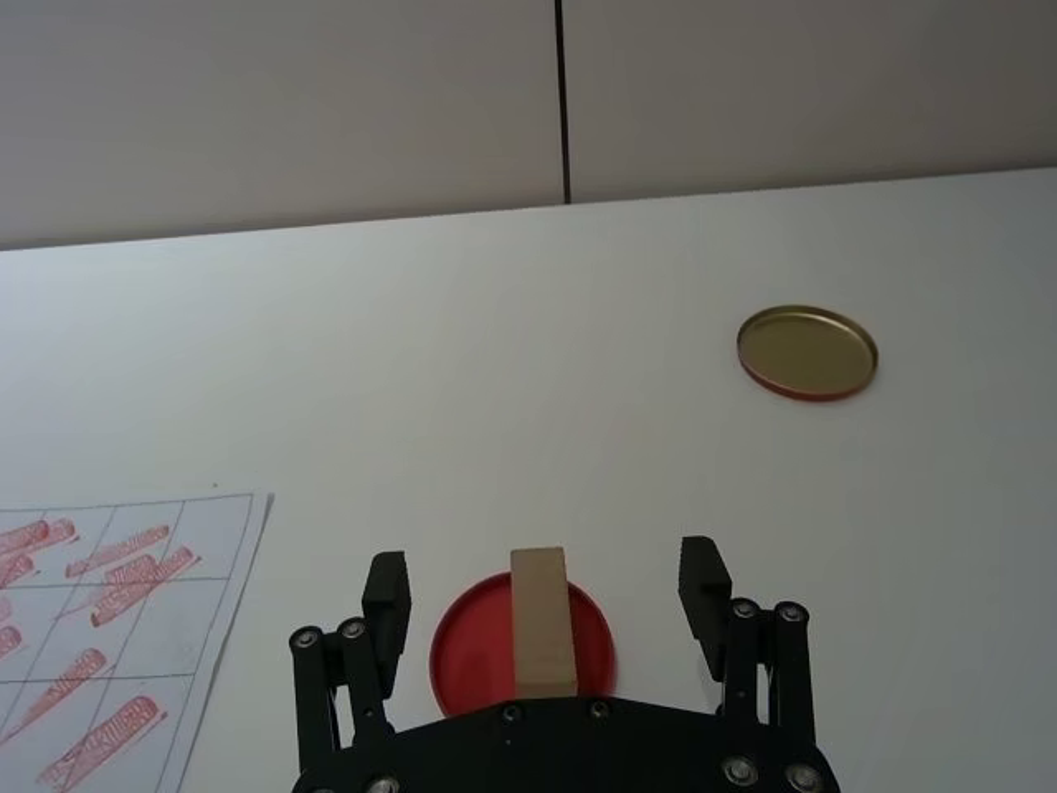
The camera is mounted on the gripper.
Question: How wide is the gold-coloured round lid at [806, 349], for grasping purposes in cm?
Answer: 6.4

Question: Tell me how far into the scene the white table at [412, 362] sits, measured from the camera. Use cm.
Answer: 33.8

